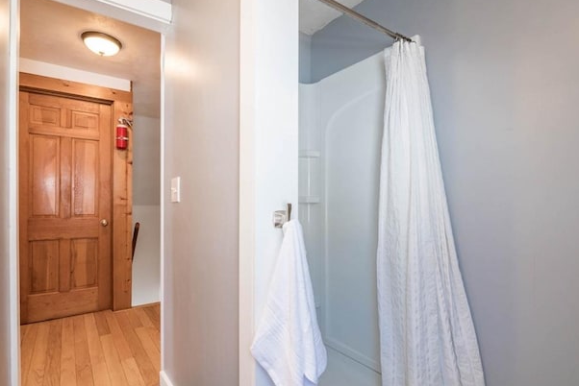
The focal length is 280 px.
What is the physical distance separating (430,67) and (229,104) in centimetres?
117

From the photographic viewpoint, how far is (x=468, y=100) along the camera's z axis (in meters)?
1.40

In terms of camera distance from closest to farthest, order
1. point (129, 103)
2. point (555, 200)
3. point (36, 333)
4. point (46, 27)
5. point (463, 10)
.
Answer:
1. point (555, 200)
2. point (463, 10)
3. point (46, 27)
4. point (36, 333)
5. point (129, 103)

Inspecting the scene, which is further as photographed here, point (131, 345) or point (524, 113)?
point (131, 345)

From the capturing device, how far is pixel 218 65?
1.05 metres

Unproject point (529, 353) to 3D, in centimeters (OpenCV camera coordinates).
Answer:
(100, 67, 121)

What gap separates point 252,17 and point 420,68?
3.26ft

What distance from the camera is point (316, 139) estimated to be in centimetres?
214

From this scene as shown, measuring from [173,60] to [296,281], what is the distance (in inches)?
52.7

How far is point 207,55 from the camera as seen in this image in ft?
3.72

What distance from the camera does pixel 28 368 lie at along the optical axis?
1791 millimetres

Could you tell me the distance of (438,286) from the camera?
1321 millimetres

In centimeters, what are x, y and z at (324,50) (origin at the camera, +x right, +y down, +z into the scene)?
(27, -110, 219)

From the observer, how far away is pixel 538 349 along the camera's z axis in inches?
46.7

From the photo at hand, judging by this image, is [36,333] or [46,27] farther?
[36,333]

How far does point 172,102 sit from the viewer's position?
5.00 feet

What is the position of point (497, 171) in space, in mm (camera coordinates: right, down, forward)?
(948, -99, 1320)

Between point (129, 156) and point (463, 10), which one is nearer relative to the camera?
point (463, 10)

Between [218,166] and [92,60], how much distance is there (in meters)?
2.21

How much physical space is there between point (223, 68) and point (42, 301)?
2.86m

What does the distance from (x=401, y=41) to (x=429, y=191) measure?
0.78m

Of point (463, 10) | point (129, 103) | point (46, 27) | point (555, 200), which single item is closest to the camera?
point (555, 200)

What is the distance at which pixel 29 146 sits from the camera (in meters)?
2.40
